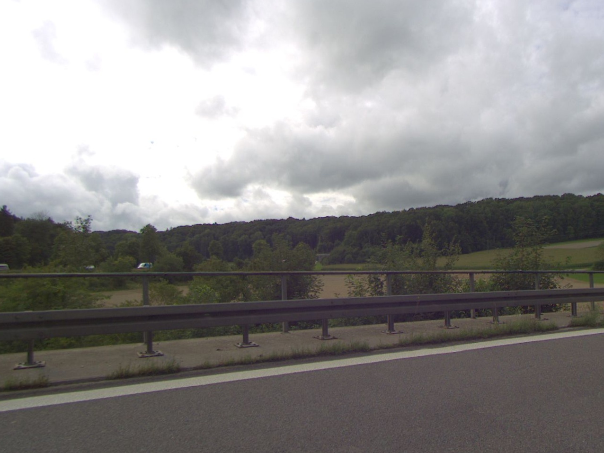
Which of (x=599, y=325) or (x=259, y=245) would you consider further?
(x=259, y=245)

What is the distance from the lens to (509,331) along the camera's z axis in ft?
26.1

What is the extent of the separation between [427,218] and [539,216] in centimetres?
365

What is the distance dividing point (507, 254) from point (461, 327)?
912 cm

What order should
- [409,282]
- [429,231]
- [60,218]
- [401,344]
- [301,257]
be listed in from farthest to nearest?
[60,218] > [301,257] > [429,231] > [409,282] > [401,344]

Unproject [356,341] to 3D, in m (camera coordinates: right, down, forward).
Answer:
(0.80, 1.61, 6.68)

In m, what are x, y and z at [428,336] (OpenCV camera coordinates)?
(2.02, 1.68, 7.22)

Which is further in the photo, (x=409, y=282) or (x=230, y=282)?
(x=230, y=282)

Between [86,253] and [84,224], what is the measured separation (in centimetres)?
196

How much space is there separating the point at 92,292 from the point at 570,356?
1385 inches

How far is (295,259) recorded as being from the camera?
18762 millimetres

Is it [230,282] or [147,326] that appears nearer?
[147,326]

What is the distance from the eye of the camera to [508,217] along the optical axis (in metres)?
15.4

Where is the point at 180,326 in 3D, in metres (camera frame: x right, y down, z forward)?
(-1.56, 1.26, 6.11)

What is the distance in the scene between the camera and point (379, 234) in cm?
1509

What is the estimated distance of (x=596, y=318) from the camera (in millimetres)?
9332

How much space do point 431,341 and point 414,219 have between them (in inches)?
384

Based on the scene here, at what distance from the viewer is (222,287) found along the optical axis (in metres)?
20.2

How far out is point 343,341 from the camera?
684 centimetres

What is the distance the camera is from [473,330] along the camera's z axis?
7.67 m

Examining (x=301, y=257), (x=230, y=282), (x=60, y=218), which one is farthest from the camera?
(x=60, y=218)

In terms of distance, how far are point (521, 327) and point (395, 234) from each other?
7.18 m

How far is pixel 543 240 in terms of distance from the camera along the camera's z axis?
1452 centimetres
